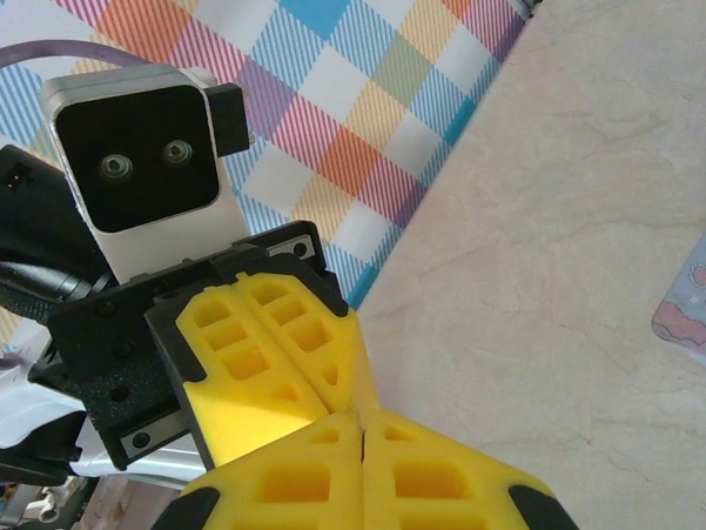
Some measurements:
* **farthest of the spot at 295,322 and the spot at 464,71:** the spot at 464,71
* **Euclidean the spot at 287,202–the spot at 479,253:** 319 millimetres
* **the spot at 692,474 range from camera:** 327 millimetres
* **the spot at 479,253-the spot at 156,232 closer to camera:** the spot at 156,232
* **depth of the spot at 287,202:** 744 millimetres
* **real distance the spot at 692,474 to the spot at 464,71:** 690 millimetres
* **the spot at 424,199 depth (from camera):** 761 millimetres
